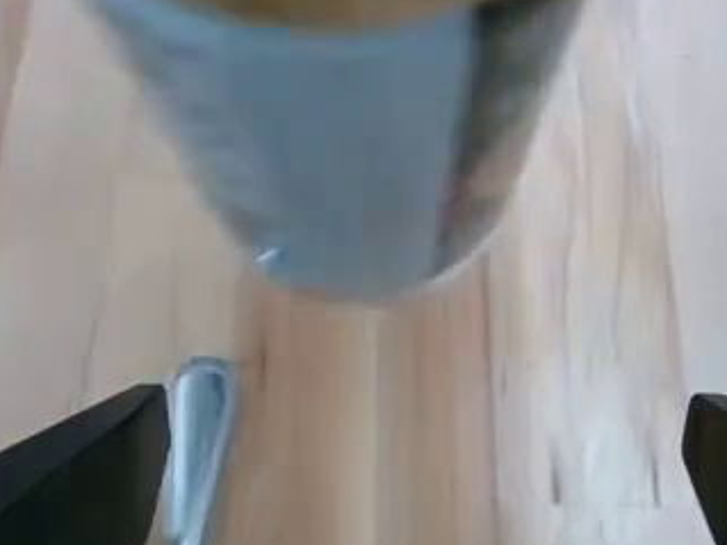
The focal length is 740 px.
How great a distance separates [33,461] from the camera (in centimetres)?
7.8

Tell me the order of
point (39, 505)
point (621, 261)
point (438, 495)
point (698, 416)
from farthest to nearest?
point (621, 261) → point (438, 495) → point (698, 416) → point (39, 505)

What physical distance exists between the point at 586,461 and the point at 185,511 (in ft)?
0.37

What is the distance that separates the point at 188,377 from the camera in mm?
222

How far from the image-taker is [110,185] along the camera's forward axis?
249mm

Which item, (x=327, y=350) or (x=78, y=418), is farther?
(x=327, y=350)

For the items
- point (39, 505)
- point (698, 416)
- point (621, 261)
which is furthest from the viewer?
point (621, 261)

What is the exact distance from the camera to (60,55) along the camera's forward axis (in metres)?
0.27

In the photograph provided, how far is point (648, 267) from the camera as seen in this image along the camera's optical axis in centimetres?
22.3

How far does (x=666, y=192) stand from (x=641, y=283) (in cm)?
3.2

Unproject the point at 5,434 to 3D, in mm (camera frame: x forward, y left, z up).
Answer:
(221, 108, -49)

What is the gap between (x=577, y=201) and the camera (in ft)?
0.76

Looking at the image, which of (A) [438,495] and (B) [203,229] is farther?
(B) [203,229]

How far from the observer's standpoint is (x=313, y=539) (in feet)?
0.66

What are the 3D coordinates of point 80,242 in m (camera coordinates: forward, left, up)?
(0.243, 0.092, 0.010)

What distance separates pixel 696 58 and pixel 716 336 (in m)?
0.10

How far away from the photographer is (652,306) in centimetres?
21.8

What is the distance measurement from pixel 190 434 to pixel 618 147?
160 mm

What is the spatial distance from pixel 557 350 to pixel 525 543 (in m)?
0.06

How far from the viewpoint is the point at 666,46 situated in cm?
25.0

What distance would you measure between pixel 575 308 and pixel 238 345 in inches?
4.01

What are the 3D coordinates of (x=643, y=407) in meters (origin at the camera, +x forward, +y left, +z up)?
(0.208, -0.079, -0.038)

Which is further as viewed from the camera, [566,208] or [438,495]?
[566,208]
